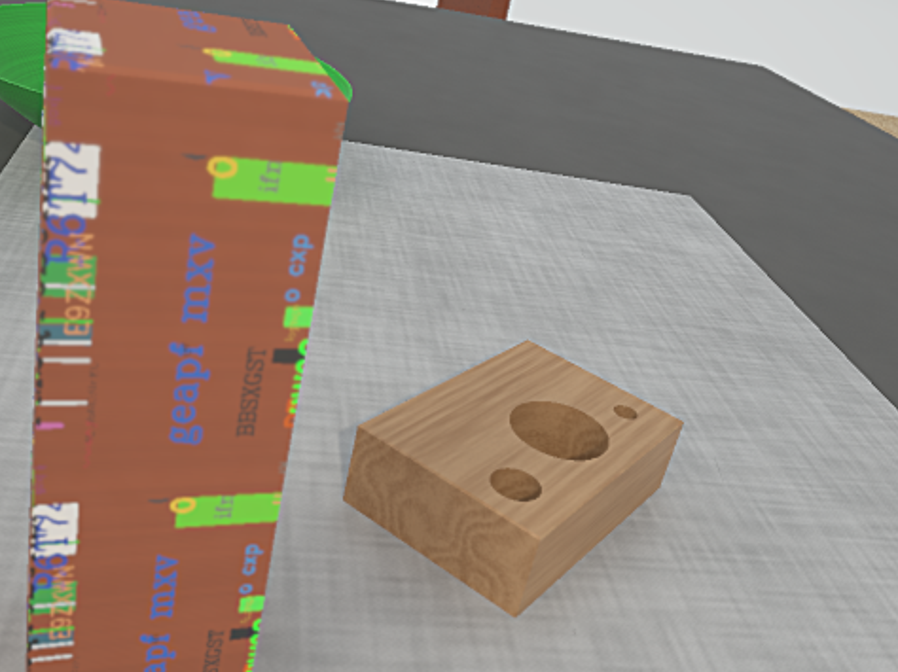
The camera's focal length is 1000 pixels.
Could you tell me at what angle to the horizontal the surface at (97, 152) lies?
90 degrees
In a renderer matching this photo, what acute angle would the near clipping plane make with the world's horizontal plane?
63 degrees
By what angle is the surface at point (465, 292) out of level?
0 degrees
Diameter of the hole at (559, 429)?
1.0 inches
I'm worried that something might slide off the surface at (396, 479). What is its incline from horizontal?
90 degrees
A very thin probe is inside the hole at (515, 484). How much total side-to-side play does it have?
0.5 inches
